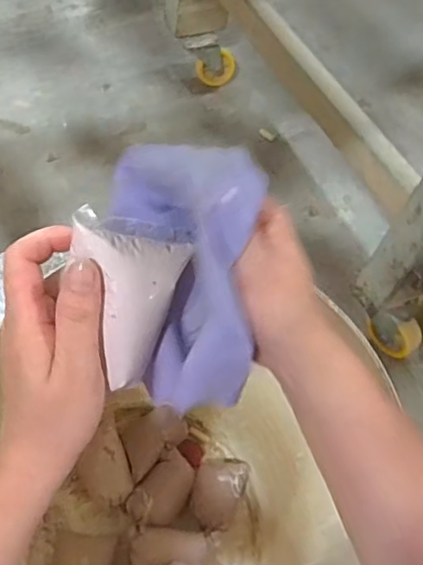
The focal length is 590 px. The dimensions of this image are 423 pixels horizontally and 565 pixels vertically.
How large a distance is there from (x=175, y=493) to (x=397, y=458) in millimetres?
418

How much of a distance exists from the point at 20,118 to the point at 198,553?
2.459ft

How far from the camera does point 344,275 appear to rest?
95.4cm

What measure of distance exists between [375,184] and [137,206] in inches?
20.47

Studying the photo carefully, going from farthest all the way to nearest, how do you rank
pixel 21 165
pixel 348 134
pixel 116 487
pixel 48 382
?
pixel 21 165 → pixel 348 134 → pixel 116 487 → pixel 48 382

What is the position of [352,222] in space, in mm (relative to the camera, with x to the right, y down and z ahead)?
(235, -105, 1015)

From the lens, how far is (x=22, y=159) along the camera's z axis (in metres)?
0.96

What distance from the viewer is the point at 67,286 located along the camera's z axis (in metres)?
0.28

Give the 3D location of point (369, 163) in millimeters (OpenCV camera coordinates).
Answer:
(199, -155, 763)

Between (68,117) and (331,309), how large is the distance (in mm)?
729

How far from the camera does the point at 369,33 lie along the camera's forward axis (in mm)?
1269

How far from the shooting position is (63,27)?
45.25 inches

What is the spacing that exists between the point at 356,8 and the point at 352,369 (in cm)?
124.8

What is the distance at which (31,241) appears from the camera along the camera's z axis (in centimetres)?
29.6

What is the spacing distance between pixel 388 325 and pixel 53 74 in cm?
74.7

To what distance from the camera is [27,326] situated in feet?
0.95

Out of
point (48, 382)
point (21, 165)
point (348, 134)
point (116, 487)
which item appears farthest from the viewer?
point (21, 165)

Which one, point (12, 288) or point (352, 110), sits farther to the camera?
point (352, 110)

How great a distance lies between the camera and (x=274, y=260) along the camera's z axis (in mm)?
308

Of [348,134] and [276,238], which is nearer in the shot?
[276,238]

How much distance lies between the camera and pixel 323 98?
810 millimetres

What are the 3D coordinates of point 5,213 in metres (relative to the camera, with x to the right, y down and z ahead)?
(-0.328, -0.110, 0.896)

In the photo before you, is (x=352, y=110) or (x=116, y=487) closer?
(x=116, y=487)
